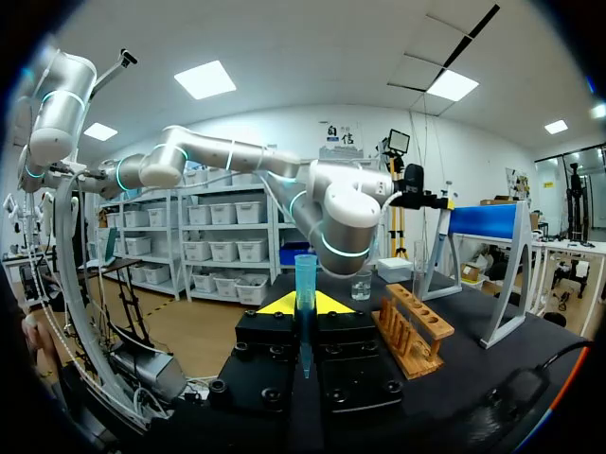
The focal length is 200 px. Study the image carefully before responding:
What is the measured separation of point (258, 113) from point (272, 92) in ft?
1.56

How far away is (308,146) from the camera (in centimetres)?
253.7

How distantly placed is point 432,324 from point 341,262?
20.7 cm

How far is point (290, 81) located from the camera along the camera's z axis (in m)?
1.98

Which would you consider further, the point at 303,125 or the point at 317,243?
the point at 303,125

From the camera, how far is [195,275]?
2.12 m

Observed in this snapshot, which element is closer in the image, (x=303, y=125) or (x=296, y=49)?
(x=296, y=49)

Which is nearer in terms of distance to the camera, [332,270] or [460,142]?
[332,270]

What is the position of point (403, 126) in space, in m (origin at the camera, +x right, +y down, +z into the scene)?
(1.444, -1.414, 2.495)

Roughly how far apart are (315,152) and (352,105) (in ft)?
3.15

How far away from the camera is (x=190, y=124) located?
2.61 meters

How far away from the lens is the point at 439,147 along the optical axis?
2499 mm

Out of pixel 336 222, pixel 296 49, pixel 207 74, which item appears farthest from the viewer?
pixel 207 74

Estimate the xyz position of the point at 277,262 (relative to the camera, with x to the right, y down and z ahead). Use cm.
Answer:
(-30.3, 43.1, 202.7)

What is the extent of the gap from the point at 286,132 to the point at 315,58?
3.806 ft

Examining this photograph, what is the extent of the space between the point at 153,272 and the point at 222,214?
1449 millimetres

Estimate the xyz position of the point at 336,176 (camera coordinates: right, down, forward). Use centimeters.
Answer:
(6.2, -9.4, 41.2)

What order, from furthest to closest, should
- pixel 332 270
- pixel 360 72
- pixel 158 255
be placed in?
pixel 158 255
pixel 360 72
pixel 332 270

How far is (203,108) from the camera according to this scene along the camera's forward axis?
228.1cm

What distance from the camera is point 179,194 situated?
81.80 inches

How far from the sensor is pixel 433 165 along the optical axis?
2.50 m

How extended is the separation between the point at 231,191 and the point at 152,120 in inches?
81.37

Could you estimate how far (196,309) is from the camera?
185.2 centimetres
